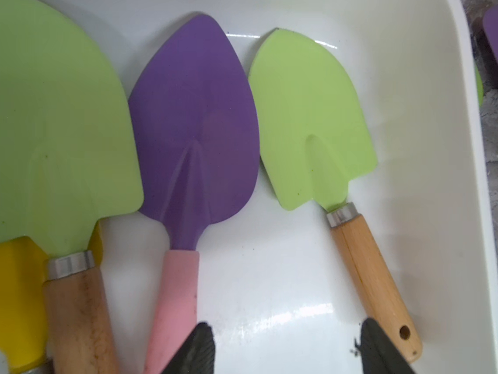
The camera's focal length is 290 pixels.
| the purple plastic shovel at (x=191, y=101) alignment move from the tool axis | 4.8 centimetres to the left / 4.8 centimetres up. |
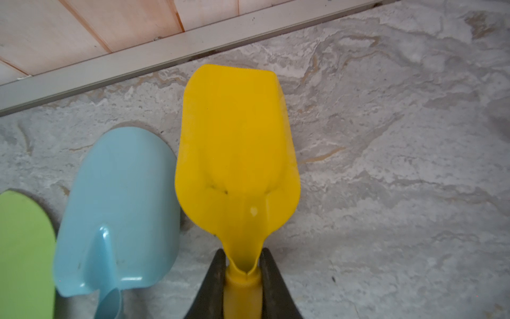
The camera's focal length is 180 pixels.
| the blue shovel at (x=117, y=237) alignment move from the tool axis | 6.5 centimetres to the left / 1.3 centimetres up. |
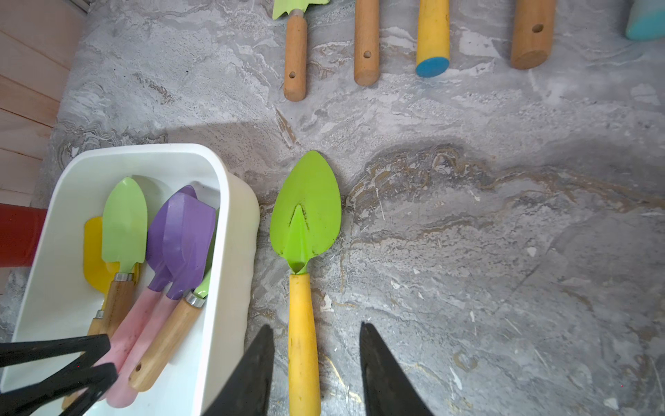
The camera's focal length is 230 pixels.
| the yellow handle at (x=303, y=356) alignment move from the tool axis | 1.3 centimetres to the left / 8.7 centimetres down. |
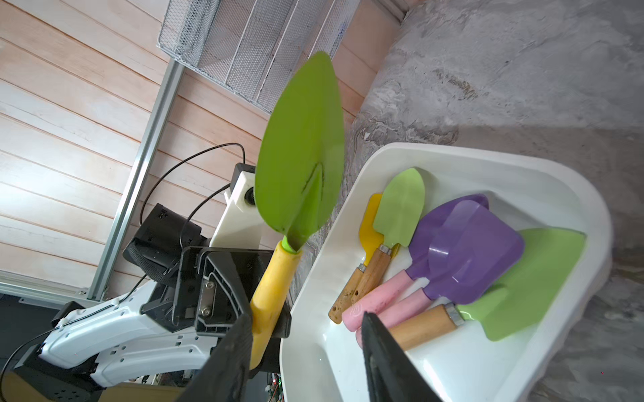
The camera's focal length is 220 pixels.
| the white storage box at (x=540, y=194) alignment move from the tool axis | 17.5 centimetres to the right / 1.4 centimetres up. |
